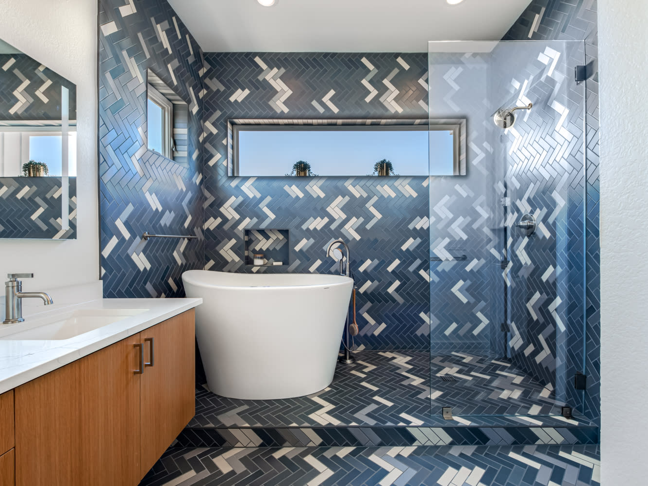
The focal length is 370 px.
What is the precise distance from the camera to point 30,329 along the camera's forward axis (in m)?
1.45

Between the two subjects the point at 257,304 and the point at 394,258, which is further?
the point at 394,258

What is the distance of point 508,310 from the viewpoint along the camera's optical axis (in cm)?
222

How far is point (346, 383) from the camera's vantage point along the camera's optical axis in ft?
8.62

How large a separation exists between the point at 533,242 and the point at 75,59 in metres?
2.70

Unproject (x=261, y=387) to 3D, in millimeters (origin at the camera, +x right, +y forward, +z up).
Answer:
(-398, 2384, -934)

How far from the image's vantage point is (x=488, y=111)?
2181mm

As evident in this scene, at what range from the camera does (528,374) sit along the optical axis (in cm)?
218

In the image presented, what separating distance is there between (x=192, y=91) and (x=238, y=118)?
0.44m

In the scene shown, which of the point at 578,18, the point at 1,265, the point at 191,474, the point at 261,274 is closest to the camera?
the point at 1,265

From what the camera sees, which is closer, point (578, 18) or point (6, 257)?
point (6, 257)

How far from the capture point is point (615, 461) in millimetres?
543

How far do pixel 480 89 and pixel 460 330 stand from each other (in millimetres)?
1463

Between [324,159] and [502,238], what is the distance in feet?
6.28

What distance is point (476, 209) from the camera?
2182 millimetres

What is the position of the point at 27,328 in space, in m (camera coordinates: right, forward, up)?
(-1.13, 1.44, -0.32)

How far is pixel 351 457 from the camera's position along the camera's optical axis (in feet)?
6.27

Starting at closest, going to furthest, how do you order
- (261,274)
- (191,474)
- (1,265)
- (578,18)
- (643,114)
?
(643,114)
(1,265)
(191,474)
(578,18)
(261,274)

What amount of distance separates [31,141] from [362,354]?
276 cm

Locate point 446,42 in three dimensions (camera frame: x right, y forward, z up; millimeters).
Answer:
(737, 2175, 1204)

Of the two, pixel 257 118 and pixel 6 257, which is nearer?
pixel 6 257

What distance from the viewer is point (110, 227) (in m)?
2.13

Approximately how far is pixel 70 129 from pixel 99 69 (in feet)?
1.58
